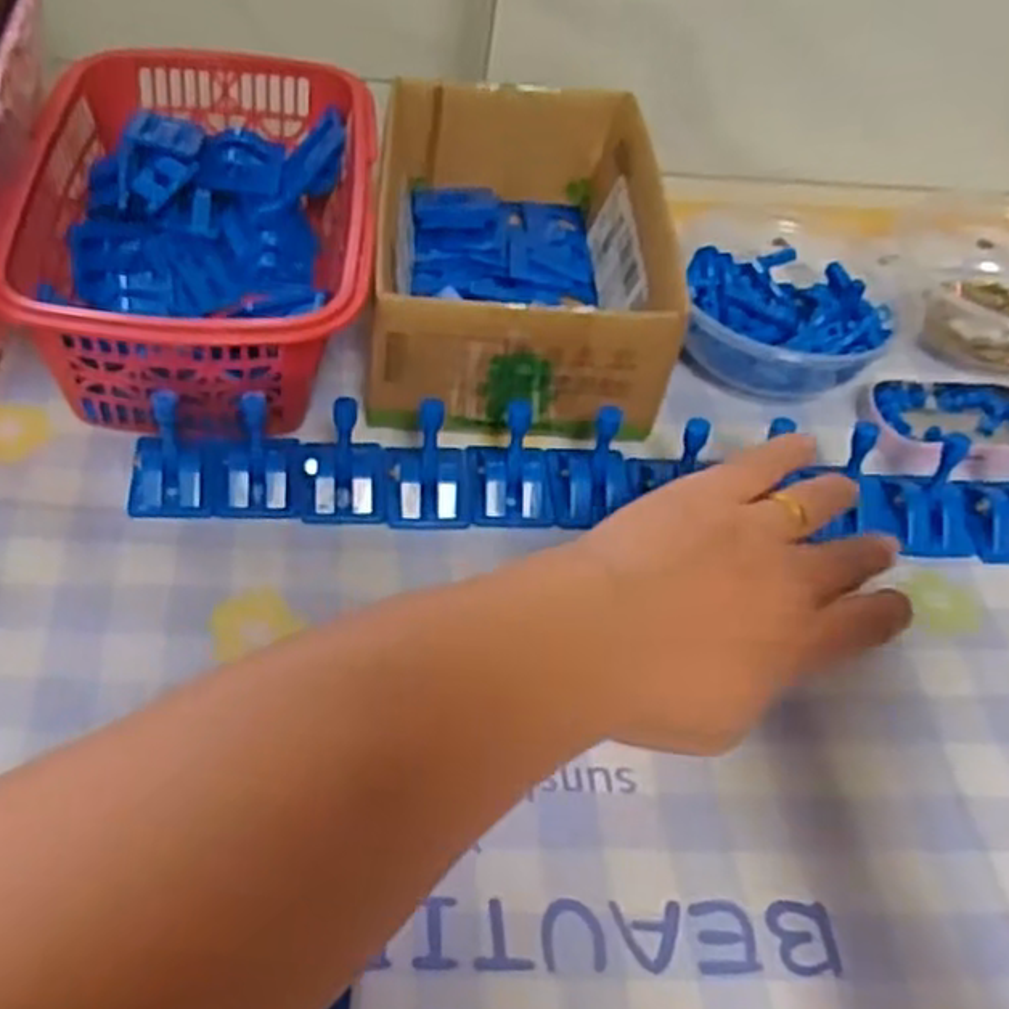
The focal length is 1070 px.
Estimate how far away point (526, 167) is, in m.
0.463
